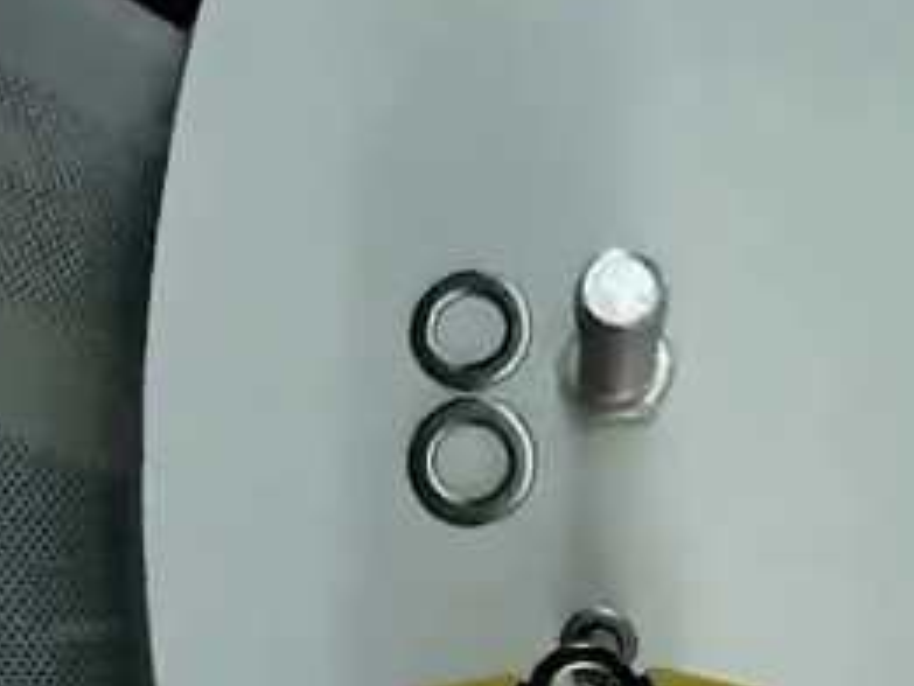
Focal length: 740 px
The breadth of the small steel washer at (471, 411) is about 3.6 centimetres.
